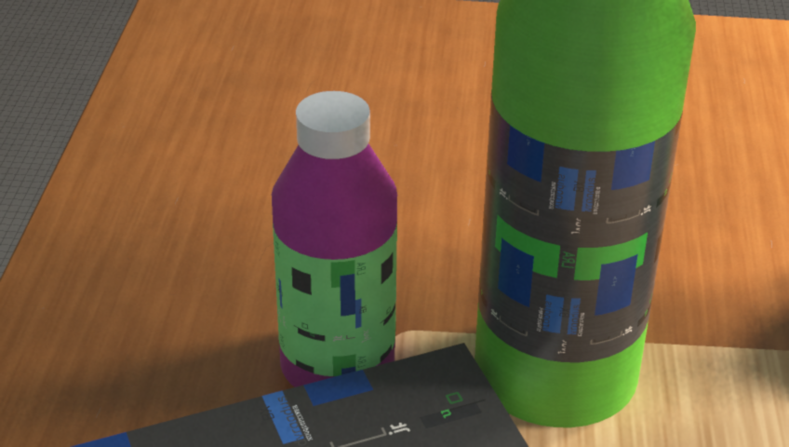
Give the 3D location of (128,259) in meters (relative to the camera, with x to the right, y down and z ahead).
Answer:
(-0.134, 0.018, 0.717)

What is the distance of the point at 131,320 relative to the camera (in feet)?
2.236

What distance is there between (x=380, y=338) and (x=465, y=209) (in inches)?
5.65

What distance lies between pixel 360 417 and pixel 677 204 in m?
0.247

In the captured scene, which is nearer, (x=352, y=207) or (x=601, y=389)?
(x=352, y=207)

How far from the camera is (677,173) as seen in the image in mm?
780

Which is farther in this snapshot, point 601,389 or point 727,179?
point 727,179

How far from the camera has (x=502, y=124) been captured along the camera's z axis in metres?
0.554

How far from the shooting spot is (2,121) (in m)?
2.098

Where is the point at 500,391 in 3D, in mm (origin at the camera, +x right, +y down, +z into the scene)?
(47, 75, 632)

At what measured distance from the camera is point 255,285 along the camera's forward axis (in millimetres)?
703

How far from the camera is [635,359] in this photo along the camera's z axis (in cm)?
62.5

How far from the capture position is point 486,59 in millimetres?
871

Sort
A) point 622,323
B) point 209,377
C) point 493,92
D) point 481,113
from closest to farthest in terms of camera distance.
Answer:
1. point 493,92
2. point 622,323
3. point 209,377
4. point 481,113

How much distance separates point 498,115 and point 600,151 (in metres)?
0.045

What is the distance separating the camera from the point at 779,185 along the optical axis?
0.772 meters

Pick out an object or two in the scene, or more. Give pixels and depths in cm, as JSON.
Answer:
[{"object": "bottle", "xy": [334, 245], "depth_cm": 58.4}]

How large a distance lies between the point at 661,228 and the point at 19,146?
160.4cm
